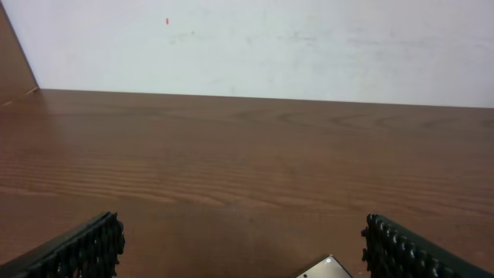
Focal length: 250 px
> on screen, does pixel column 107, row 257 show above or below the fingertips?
Below.
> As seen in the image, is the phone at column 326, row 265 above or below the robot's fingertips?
Below.
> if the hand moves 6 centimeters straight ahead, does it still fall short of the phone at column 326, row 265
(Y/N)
Y.
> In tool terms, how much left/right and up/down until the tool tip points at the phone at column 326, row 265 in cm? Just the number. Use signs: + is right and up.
[7.7, -14.7]
